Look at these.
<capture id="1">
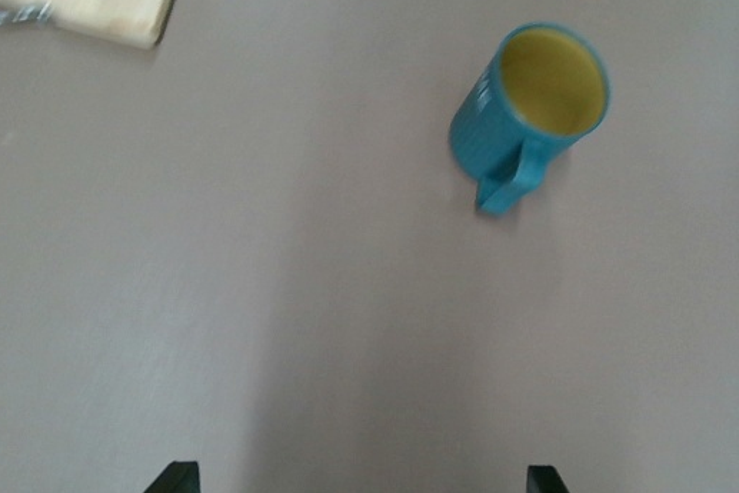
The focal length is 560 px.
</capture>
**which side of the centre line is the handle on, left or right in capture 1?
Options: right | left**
right

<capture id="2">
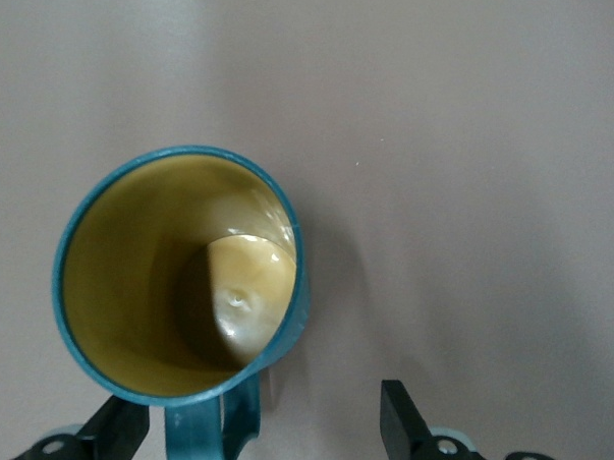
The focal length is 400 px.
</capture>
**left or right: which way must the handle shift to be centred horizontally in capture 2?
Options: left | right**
right

